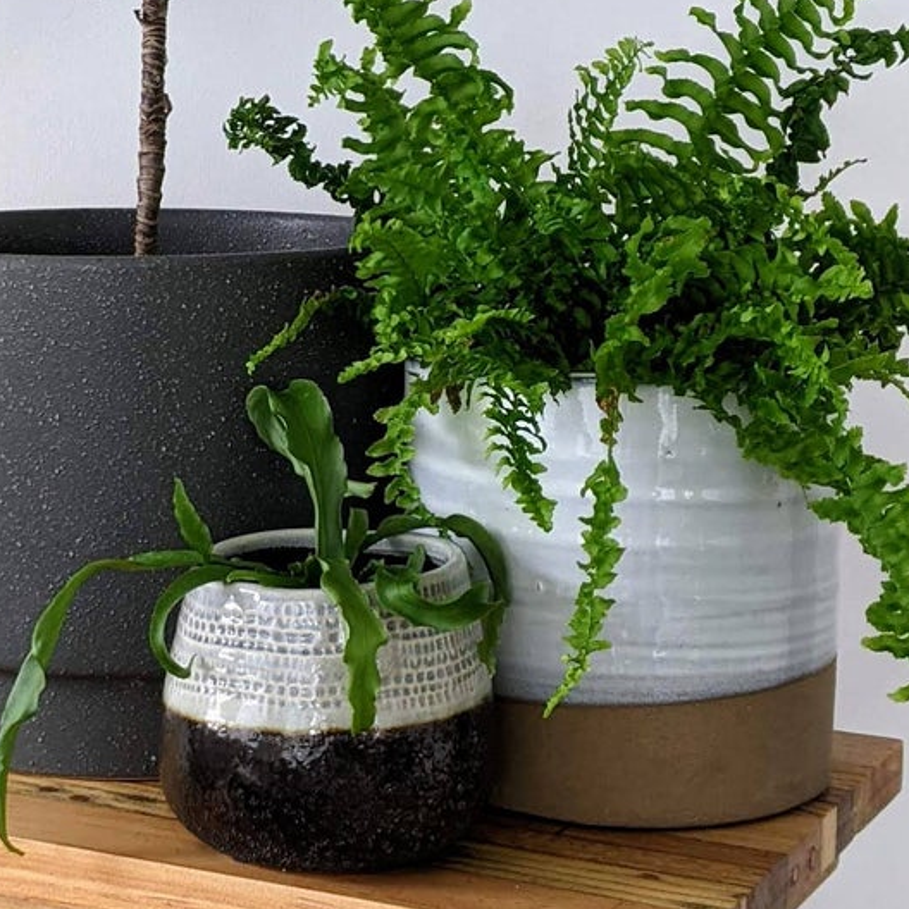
What's the distance to the white glazed pot near x=670, y=618 from the camera position?
A) 66 cm
B) 268 cm
C) 168 cm
D) 105 cm
D
With the gripper opened to 30 cm, will the white glazed pot near x=670, y=618 fit between the fingers?
A) Yes
B) No
A
